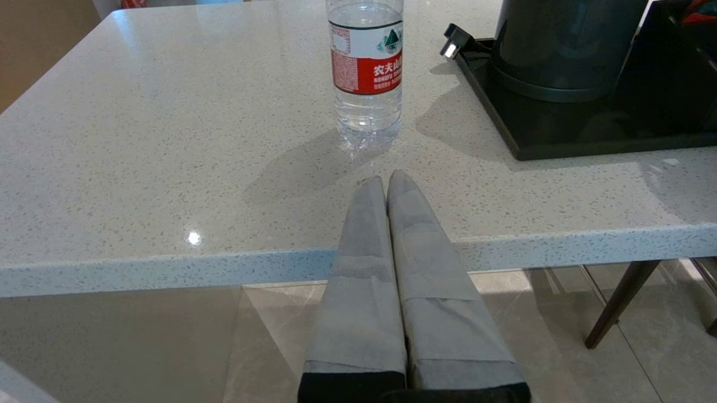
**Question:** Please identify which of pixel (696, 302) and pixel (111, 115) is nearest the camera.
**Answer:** pixel (111, 115)

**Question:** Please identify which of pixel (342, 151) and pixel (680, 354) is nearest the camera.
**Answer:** pixel (342, 151)

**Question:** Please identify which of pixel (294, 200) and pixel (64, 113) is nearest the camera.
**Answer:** pixel (294, 200)

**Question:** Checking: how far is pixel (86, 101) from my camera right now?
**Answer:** about 19.8 inches

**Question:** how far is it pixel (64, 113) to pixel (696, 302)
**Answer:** about 65.2 inches

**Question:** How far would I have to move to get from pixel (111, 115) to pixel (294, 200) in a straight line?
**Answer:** about 10.8 inches

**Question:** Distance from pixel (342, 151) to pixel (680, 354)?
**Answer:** about 51.1 inches

